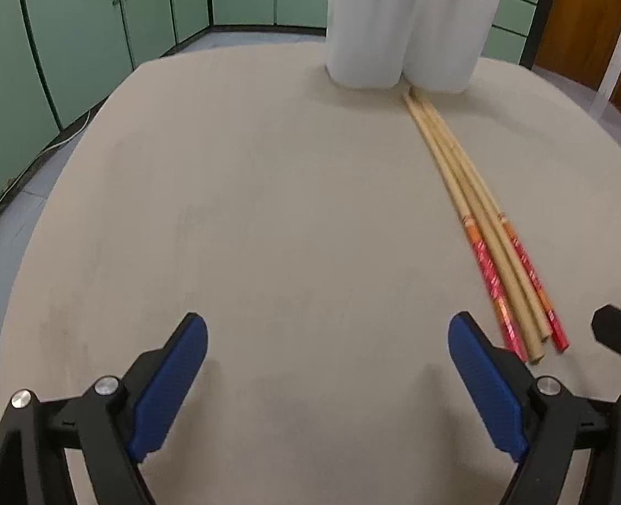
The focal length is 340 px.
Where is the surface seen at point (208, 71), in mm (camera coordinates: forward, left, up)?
(287, 103, 174)

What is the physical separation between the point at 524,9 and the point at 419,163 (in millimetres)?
2031

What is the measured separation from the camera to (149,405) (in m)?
0.071

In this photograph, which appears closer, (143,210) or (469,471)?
(469,471)

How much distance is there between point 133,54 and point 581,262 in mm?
1765

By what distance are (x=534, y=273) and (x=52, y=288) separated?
10.02 inches

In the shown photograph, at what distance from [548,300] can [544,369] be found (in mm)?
37

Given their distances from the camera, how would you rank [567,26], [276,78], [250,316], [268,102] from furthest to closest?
[567,26], [276,78], [268,102], [250,316]

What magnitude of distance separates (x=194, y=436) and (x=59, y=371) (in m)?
0.072

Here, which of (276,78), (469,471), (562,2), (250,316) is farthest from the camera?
(562,2)

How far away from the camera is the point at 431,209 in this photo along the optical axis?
179 millimetres

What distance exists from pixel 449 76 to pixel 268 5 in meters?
2.019

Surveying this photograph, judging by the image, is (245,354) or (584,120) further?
(584,120)

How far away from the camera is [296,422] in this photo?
0.113 metres

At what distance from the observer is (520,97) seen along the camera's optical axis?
0.939 ft

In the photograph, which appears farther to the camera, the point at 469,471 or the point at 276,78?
the point at 276,78

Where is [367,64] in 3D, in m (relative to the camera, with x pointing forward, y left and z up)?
(0.245, -0.046, 0.154)

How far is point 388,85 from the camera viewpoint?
26.6 centimetres

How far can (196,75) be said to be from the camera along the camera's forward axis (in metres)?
0.283

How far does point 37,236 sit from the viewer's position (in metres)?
0.162

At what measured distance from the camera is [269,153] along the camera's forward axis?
20.5cm

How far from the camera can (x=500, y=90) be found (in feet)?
0.957

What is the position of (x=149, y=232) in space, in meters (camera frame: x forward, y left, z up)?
(0.165, 0.085, 0.009)
